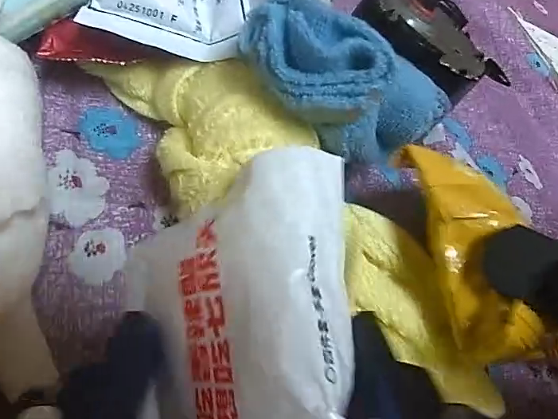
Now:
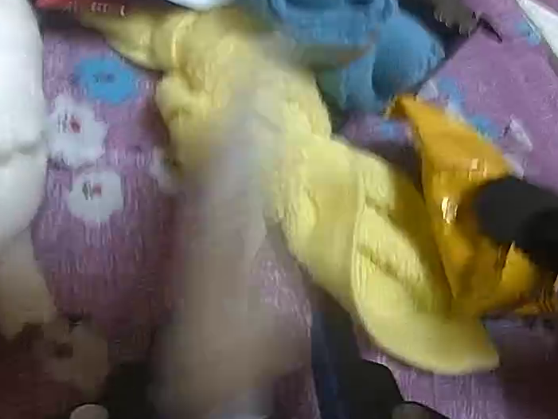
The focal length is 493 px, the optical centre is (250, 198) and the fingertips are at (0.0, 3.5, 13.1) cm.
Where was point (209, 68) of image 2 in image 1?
[210, 125]
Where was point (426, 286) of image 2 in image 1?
[429, 342]
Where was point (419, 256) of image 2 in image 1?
[421, 313]
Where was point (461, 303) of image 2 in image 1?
[466, 356]
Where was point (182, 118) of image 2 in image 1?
[183, 176]
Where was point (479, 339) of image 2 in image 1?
[484, 389]
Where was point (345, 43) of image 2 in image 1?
[346, 105]
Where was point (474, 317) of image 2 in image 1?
[479, 368]
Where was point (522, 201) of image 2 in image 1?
[530, 253]
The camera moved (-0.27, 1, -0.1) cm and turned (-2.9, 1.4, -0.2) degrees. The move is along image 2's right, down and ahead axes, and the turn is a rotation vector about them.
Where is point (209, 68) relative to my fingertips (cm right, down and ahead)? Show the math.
Same point in image 1: (210, 125)
Lens distortion: too large to triangulate
Depth by eye ≈ 13.4 cm
Right of the camera = (x - centre x) * depth / focal length = (209 - 250) * 13.4 / 493 = -1.1 cm
Down from the camera = (y - centre y) * depth / focal length = (68 - 198) * 13.4 / 493 = -3.5 cm
Offset = (right, down, depth) - fingertips = (-1.1, -3.5, 13.4) - (0.0, 3.5, 13.1) = (-1.1, -7.0, 0.3) cm
Is that point where the fingertips would close? no
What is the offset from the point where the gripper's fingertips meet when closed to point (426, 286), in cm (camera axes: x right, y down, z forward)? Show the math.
Same point in image 1: (429, 342)
Lens distortion: too large to triangulate
Depth by eye ≈ 13.2 cm
Right of the camera ≈ 5.0 cm
Down from the camera ≈ 2.5 cm
Offset = (right, down, depth) - fingertips = (5.0, 2.5, 13.2) - (0.0, 3.5, 13.1) = (5.0, -1.0, 0.1) cm
Is that point where the fingertips would close? no
